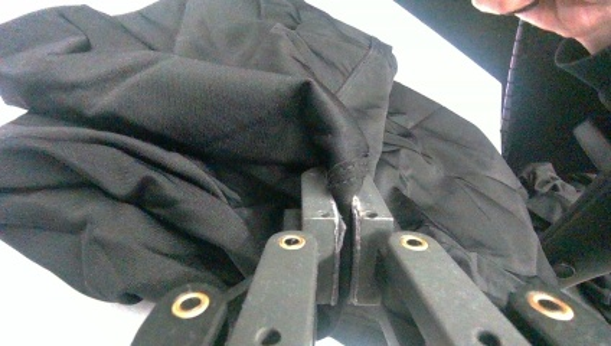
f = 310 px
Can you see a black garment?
Yes.
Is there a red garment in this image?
No.
